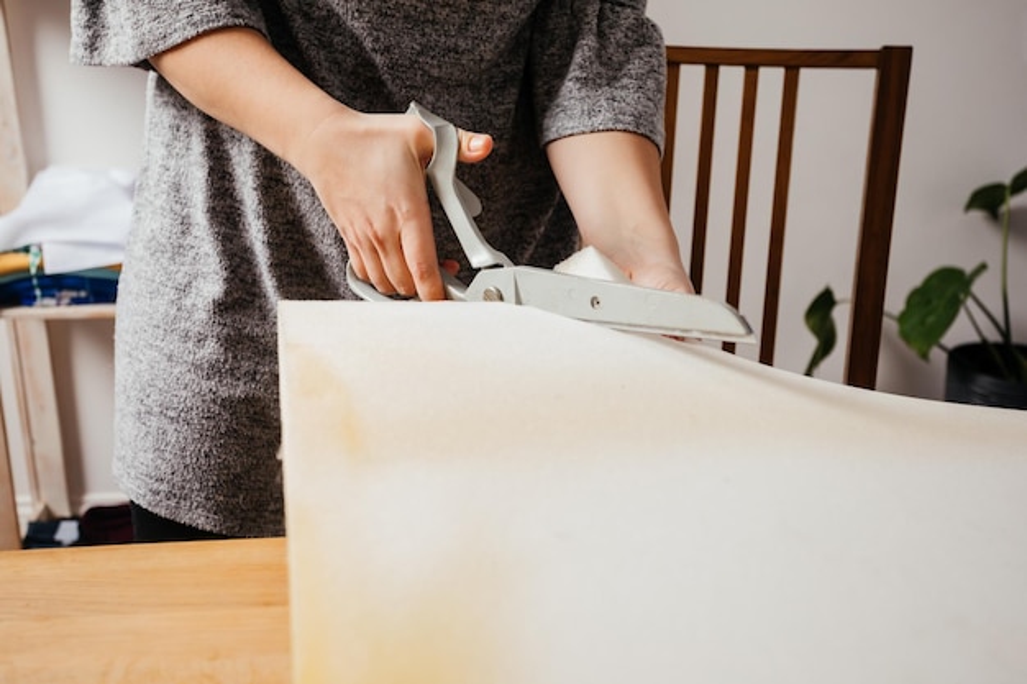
How wide is the scissor blade at pixel (614, 302) from the gripper's point of view?
A. 0.1 inches
B. 0.3 inches
C. 0.5 inches
D. 1.1 inches
D.
What's the real length of the chair backrest at pixel (778, 220), longest dimension?
A. 15.8 inches
B. 31.8 inches
C. 3.9 inches
D. 7.8 inches
A.
Measure how far the scissors at pixel (556, 282) and the scissor blade at pixel (614, 302) are from each other.
A. 1.8 inches
B. 6.3 inches
C. 3.3 inches
A.
length the scissor blade at pixel (614, 302) please
A. 12.6 inches
B. 6.8 inches
B.
